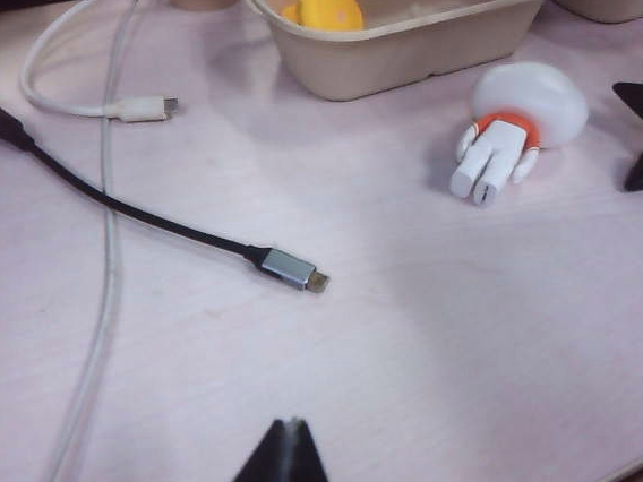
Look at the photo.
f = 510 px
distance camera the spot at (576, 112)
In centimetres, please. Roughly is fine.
24 cm
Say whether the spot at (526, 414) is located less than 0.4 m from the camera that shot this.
yes
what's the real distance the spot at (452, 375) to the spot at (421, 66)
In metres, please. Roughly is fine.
0.19 m
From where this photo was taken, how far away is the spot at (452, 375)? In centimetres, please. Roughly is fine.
19 cm
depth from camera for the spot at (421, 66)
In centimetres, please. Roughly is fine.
30 cm
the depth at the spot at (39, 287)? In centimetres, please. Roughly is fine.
22 cm
